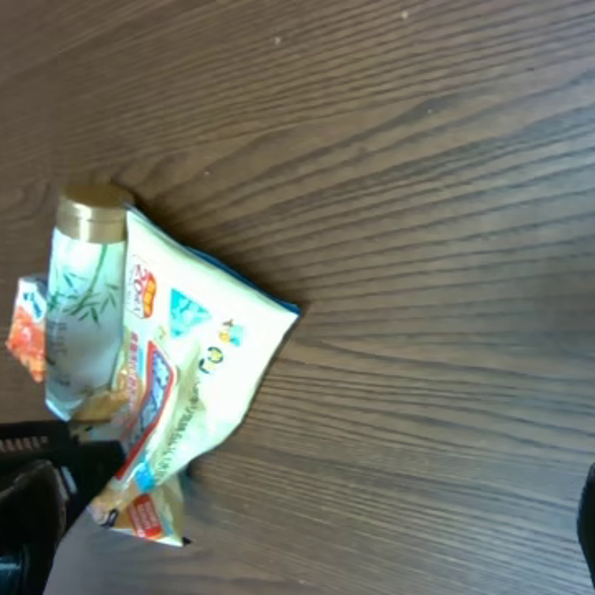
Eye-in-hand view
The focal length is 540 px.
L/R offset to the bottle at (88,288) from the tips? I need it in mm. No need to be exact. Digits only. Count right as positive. -157
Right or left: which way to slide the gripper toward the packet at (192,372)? left
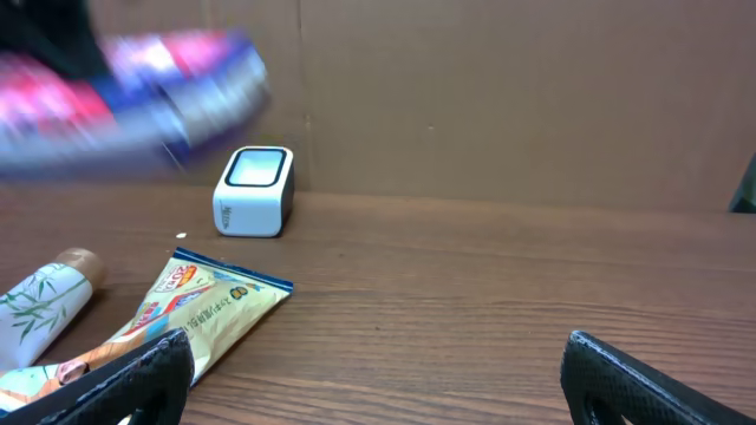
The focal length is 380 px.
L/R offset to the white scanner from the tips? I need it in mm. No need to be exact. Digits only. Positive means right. -159
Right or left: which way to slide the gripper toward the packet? left
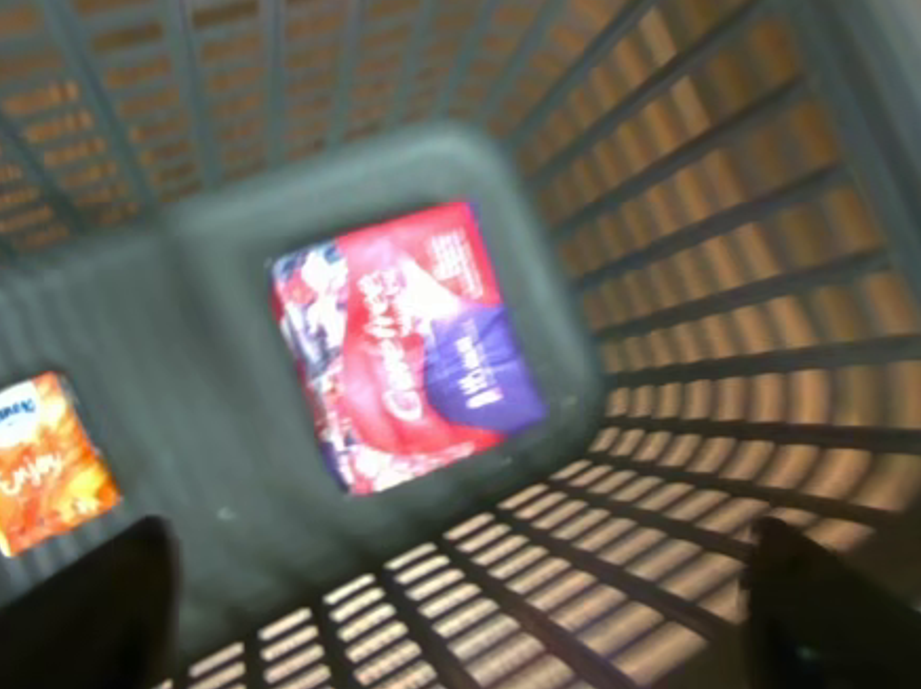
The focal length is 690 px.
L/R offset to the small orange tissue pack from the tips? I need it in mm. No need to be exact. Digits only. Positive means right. -207
